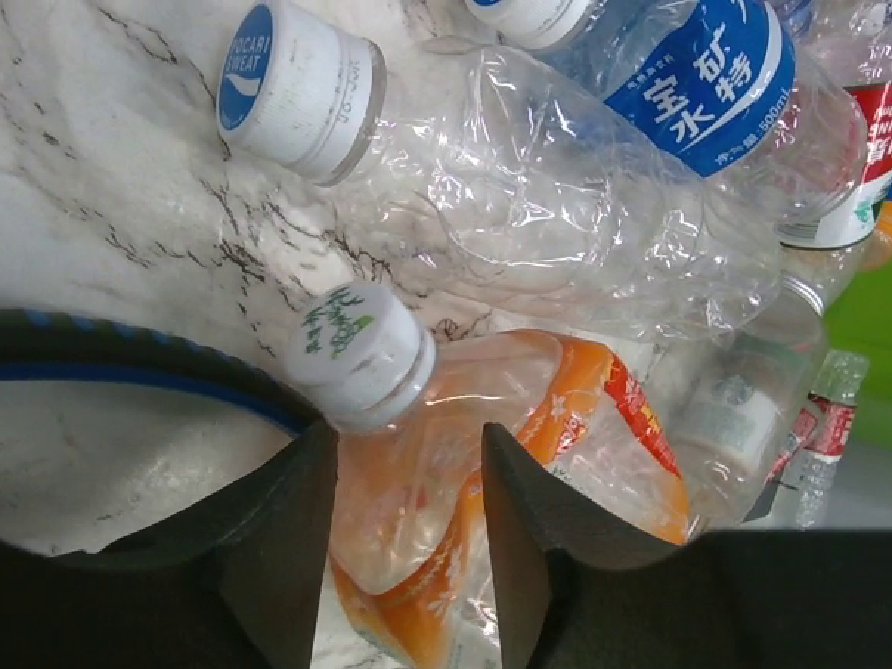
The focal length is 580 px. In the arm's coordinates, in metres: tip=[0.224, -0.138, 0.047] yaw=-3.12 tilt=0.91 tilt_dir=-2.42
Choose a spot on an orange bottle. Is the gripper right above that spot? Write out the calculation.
Orange bottle: at (411, 402)
Going straight down, the gripper lands at: (408, 434)
Gap right in the image ~ -0.004 m
Gap up in the image ~ 0.012 m
Image right, in the arm's axes = (cos(yaw), sin(yaw)) = (cos(-3.12), sin(-3.12)) = (-1.000, -0.022)
Image up, in the arm's axes = (-sin(yaw), cos(yaw)) = (0.022, -1.000)
Move = gap right * image right + gap up * image up = -0.004 * (-1.000, -0.022) + 0.012 * (0.022, -1.000) = (0.004, -0.012) m
Goal = tip + move = (0.224, -0.138) + (0.004, -0.012) = (0.228, -0.150) m
Length of the move = sqrt(0.004**2 + (-0.012)**2) = 0.013 m
Lined up (within 0.02 m)? 0.013 < 0.02, so yes
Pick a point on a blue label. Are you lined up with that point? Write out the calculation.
Blue label: at (714, 87)
Going straight down, the gripper lands at: (408, 434)
Gap right in the image ~ 0.107 m
Gap up in the image ~ 0.088 m
Image right, in the arm's axes = (cos(yaw), sin(yaw)) = (cos(-3.12), sin(-3.12)) = (-1.000, -0.022)
Image up, in the arm's axes = (-sin(yaw), cos(yaw)) = (0.022, -1.000)
Move = gap right * image right + gap up * image up = 0.107 * (-1.000, -0.022) + 0.088 * (0.022, -1.000) = (-0.105, -0.090) m
Goal = tip + move = (0.224, -0.138) + (-0.105, -0.090) = (0.119, -0.228) m
Length of the move = sqrt((-0.105)**2 + (-0.090)**2) = 0.138 m
Lined up (within 0.02 m)? 0.138 >= 0.02, so no
